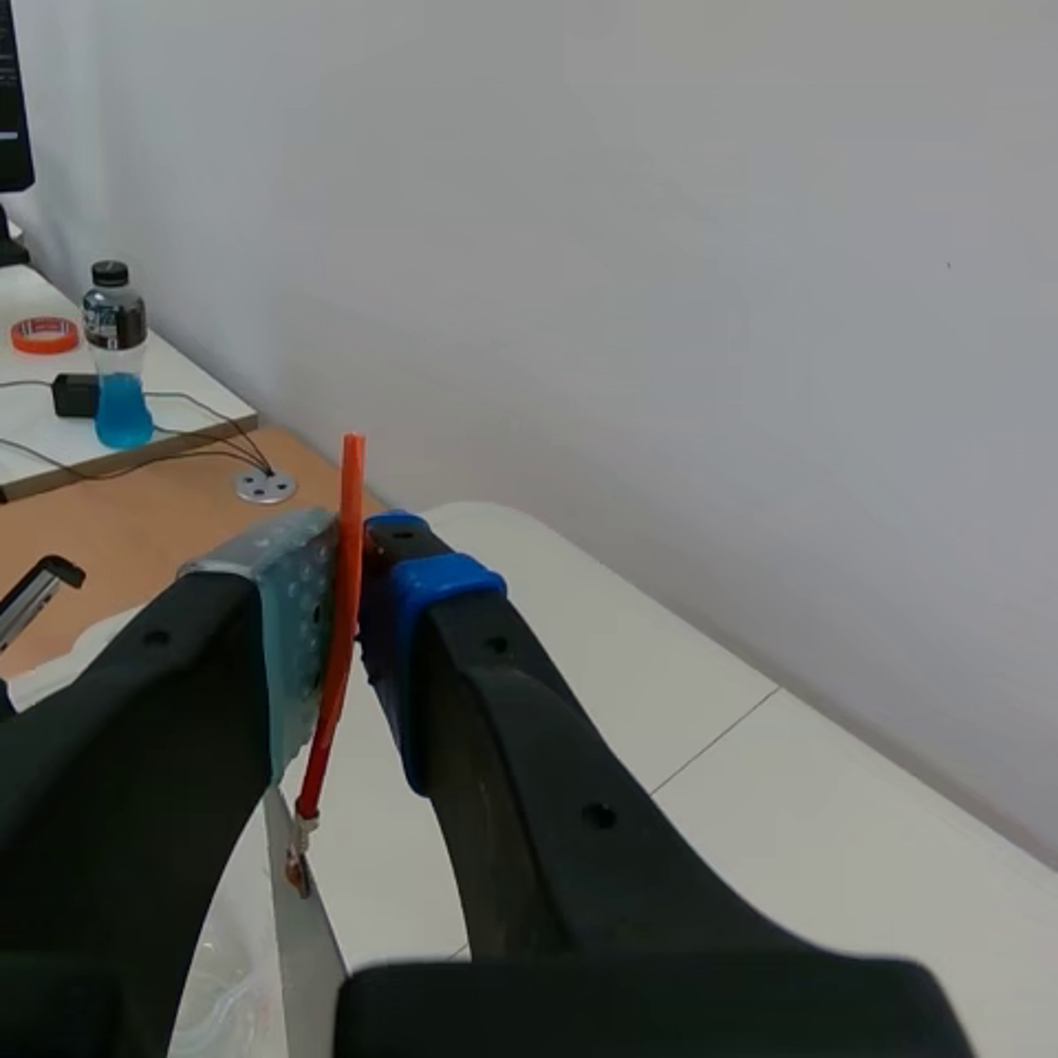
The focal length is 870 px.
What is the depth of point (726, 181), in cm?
61.2
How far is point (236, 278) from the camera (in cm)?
112.6
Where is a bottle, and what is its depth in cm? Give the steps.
Pixel: (117, 320)
Edges: (112, 260), (123, 447)
Span in pixels = sqrt((123 - 112)^2 + (447 - 260)^2) = 187 px
Real span ≈ 22.6 cm
Distance from the camera = focal length * real span / span in pixels = 870 * 22.6 / 187 = 105.1 cm
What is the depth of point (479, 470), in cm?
91.0
